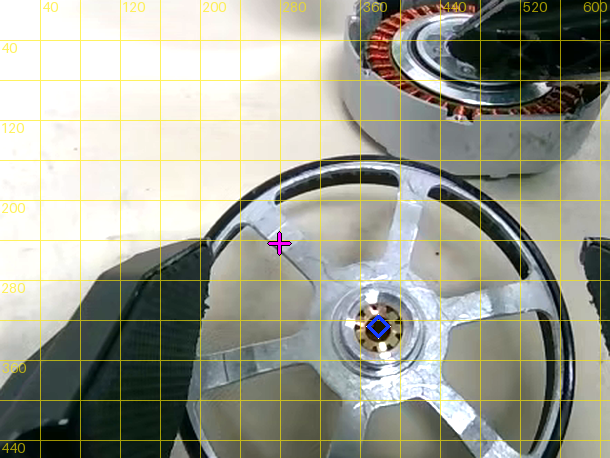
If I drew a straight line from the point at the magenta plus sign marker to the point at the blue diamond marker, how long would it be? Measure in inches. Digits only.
1.1
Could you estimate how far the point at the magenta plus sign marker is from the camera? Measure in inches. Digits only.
4.8
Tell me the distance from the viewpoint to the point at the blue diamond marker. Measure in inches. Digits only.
4.6
